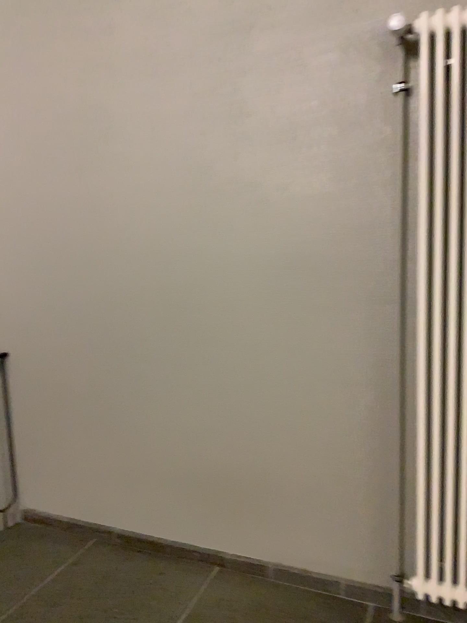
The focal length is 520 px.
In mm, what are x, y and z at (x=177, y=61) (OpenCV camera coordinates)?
(-223, -992, 2102)

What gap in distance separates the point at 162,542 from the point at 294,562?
0.64 meters

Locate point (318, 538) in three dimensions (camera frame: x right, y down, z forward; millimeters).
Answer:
(355, 959, 2125)

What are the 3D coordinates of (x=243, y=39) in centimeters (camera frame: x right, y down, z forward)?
(4, -102, 198)

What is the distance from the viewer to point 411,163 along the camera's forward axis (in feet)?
5.61

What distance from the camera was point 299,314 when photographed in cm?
204

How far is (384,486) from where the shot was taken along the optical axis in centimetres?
198

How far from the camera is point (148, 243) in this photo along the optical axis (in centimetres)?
228

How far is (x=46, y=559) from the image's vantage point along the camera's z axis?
7.82 ft

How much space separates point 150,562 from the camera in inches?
92.4

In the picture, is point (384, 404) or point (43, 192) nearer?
point (384, 404)

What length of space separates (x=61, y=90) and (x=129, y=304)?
3.37ft

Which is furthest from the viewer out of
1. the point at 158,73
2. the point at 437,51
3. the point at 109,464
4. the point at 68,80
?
the point at 109,464

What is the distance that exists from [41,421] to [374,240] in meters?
1.91

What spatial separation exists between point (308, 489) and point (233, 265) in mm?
968

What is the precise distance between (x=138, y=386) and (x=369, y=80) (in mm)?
1599

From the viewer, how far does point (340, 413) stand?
202 centimetres

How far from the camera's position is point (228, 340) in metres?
2.18

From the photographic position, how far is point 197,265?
219 centimetres

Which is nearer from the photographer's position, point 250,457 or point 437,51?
point 437,51

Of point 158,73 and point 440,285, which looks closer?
point 440,285

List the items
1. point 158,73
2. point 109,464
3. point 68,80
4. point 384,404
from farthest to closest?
point 109,464 → point 68,80 → point 158,73 → point 384,404

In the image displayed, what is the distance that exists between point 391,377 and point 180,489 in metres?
1.12
